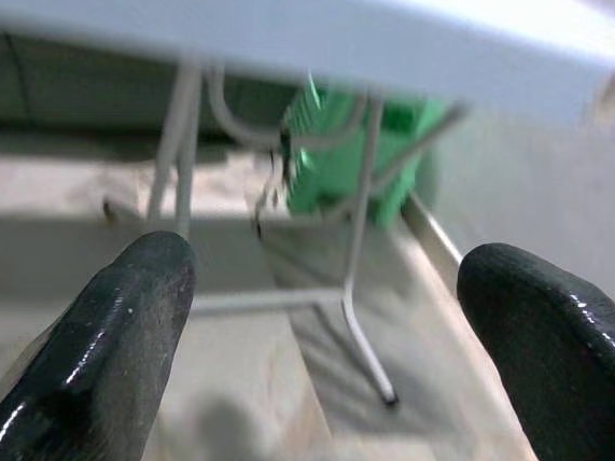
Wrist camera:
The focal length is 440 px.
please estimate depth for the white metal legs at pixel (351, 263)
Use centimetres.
89.6 cm

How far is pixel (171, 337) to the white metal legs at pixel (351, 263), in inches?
32.3 in

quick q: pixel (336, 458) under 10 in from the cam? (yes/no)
no

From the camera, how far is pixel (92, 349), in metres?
0.059 m

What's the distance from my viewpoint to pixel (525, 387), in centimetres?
7.9 cm

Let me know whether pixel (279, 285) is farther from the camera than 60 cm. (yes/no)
yes

